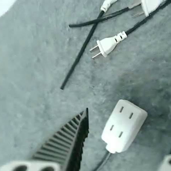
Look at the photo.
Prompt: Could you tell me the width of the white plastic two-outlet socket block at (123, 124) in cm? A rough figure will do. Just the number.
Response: 3

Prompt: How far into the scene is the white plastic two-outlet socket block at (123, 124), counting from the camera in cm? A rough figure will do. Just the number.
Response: 16

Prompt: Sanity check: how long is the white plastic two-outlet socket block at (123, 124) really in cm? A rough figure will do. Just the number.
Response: 6

